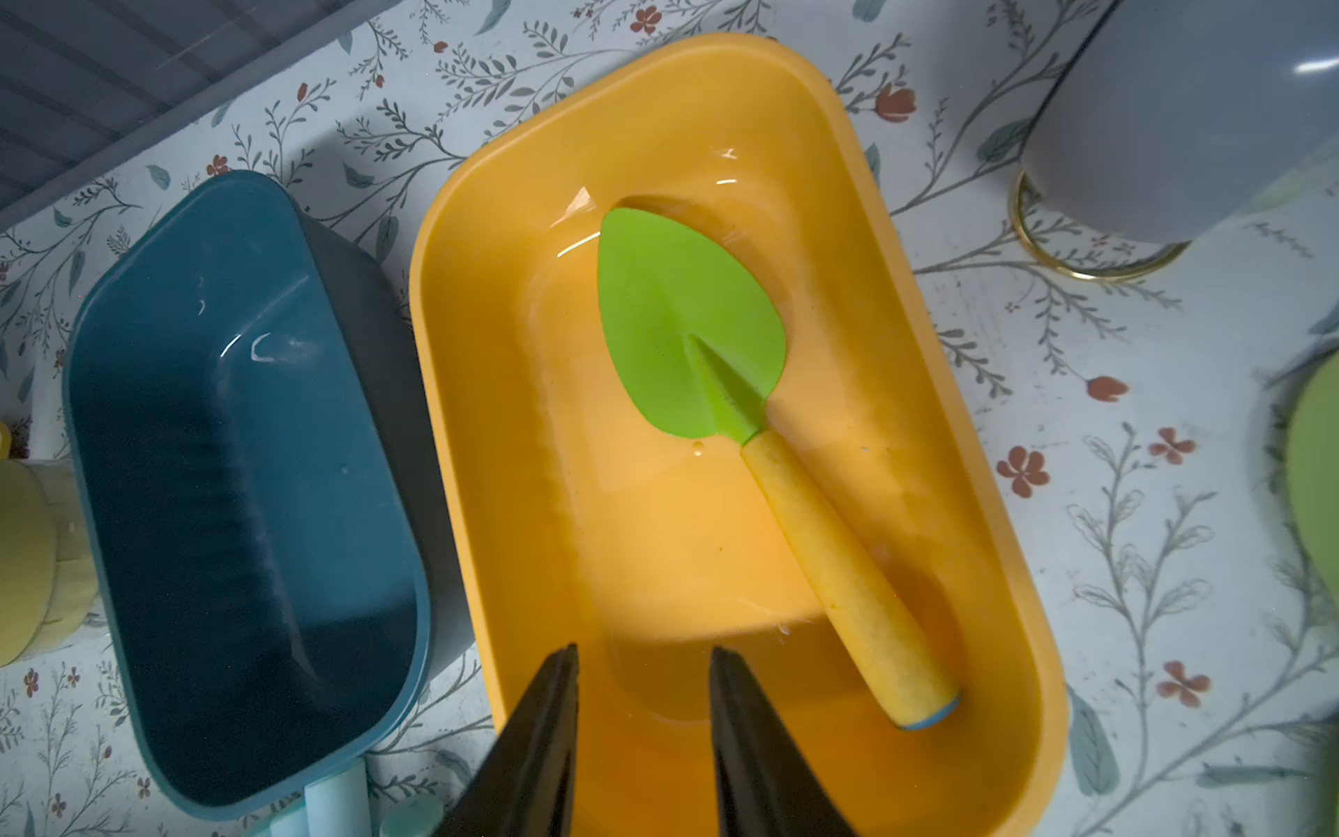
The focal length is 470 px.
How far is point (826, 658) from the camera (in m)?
0.187
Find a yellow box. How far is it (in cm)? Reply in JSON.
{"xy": [493, 449], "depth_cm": 19.3}
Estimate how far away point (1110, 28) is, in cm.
11.6
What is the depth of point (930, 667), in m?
0.146
